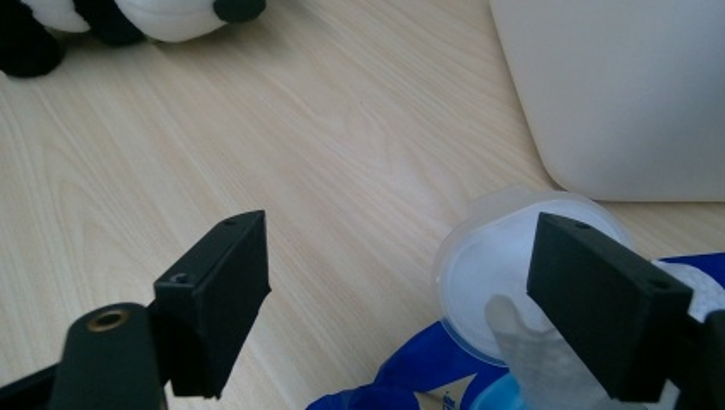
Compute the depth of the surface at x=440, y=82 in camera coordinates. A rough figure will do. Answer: 289mm
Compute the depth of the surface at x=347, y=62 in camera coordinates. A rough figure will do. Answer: 303mm
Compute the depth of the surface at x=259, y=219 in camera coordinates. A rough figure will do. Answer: 95mm
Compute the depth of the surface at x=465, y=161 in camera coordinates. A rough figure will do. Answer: 247mm
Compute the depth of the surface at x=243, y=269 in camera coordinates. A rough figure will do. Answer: 84mm
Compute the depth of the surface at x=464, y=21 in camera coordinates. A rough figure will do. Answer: 334mm
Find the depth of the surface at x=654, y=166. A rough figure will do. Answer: 190mm
